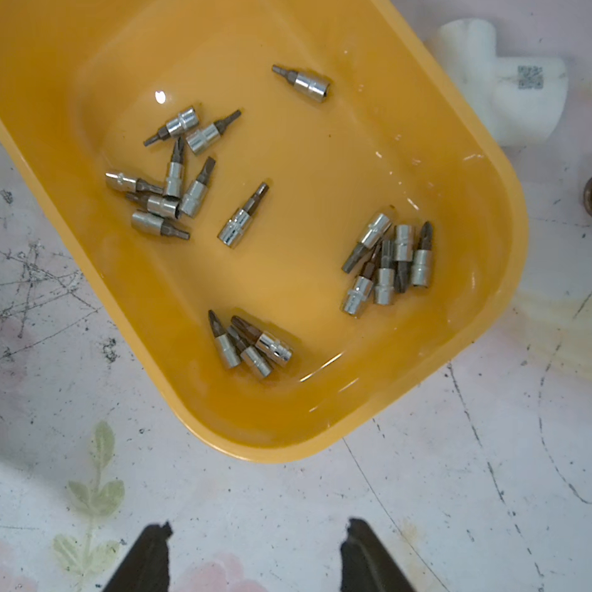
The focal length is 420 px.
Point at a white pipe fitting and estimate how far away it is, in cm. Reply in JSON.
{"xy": [500, 93], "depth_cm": 19.2}
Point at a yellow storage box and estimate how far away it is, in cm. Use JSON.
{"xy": [176, 34], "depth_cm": 24.4}
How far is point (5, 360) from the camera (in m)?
0.258
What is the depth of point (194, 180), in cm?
23.4
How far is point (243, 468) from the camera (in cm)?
24.0
